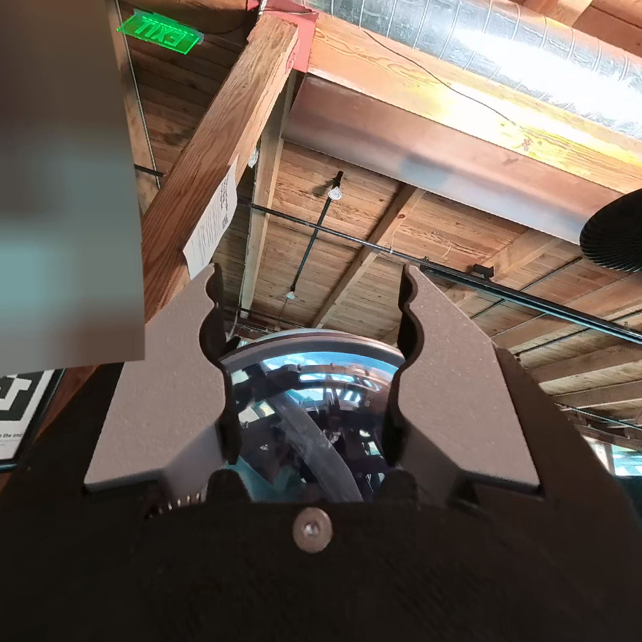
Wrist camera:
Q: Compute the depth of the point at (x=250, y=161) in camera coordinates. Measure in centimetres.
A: 243.5 cm
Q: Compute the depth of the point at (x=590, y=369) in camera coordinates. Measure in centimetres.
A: 490.3 cm
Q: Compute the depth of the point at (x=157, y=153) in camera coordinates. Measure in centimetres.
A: 310.9 cm
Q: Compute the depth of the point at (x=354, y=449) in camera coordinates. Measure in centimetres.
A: 16.1 cm
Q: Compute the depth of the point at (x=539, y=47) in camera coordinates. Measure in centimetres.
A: 127.2 cm
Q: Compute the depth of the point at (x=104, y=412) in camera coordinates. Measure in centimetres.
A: 7.1 cm
